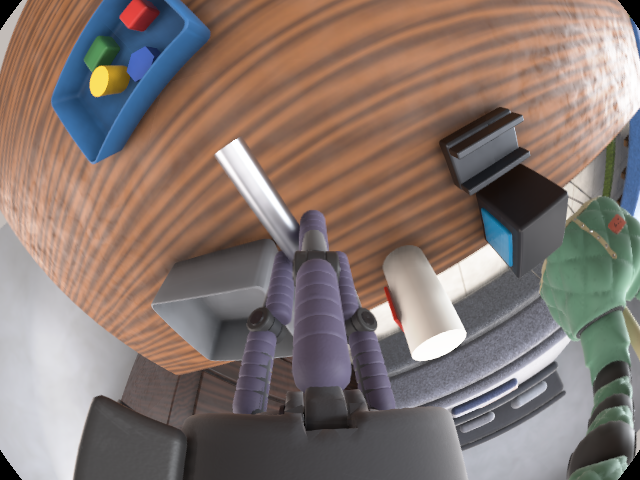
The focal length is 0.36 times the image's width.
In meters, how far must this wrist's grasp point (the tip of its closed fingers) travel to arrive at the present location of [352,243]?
0.150

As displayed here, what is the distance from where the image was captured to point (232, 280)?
212 mm

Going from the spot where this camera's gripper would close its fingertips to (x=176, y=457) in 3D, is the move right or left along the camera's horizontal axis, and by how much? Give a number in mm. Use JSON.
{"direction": "left", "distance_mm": 23}

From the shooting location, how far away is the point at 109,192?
0.212 metres

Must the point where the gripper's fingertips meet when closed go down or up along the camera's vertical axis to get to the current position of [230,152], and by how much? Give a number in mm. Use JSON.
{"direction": "up", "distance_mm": 49}

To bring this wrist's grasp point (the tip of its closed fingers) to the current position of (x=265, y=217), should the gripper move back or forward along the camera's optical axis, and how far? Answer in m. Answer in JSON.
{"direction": "back", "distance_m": 0.020}

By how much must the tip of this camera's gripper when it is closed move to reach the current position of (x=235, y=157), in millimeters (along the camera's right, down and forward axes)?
(-33, -47, -38)

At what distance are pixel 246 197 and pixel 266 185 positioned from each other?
0.44 inches

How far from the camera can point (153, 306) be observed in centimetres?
22.0

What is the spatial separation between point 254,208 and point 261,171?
0.018 m

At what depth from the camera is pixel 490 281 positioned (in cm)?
156.3

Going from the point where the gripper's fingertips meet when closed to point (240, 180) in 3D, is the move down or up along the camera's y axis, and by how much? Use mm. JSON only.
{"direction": "up", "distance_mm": 38}

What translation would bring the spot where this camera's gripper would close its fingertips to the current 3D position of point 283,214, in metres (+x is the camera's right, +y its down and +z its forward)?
(-0.014, -0.023, -0.018)

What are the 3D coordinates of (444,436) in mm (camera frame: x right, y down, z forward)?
(26, 41, 31)

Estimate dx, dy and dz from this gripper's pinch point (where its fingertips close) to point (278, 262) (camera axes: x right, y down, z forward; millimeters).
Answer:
(-19, 2, 1)

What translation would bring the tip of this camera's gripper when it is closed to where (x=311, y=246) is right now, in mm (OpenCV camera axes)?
(1, -8, -40)

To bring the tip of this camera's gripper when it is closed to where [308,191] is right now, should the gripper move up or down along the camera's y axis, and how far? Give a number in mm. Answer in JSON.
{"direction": "up", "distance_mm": 61}

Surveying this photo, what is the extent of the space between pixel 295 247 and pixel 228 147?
6.1cm

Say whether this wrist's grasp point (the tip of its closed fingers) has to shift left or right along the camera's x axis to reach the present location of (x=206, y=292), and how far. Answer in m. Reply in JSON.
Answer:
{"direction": "left", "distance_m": 0.109}

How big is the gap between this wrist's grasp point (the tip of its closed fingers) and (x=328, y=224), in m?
0.131
